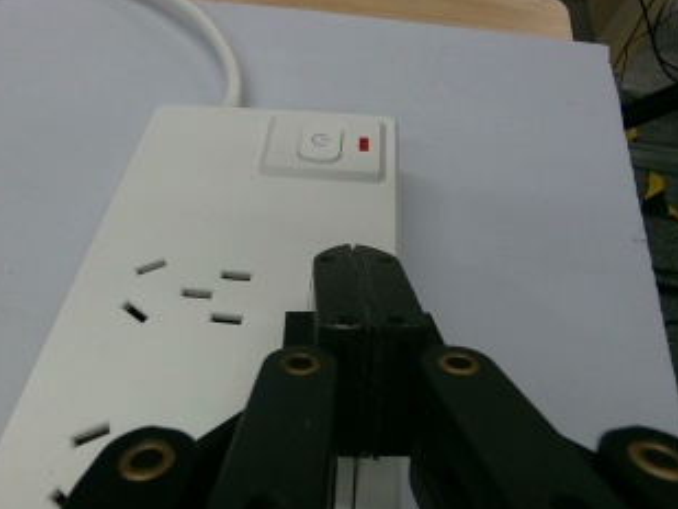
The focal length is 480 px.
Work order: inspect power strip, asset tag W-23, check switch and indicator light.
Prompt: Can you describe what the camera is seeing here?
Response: A black gripper with closed jaws is held over a white power strip lying on a pale, flat surface. The strip has slotted sockets, a button and a small red indicator, and a white cable runs from its far end. A wooden edge shows at the top, and dark cables and bits of yellow are visible off to the right.

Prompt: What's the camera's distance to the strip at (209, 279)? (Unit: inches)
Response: Looks like 4.8 inches.

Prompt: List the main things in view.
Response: Power strip, white cable, black gripper, pale tabletop, dark cables

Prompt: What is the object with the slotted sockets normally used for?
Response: Supplying power to several plugs

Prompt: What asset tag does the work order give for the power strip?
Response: The work order gives the asset tag as W-23.

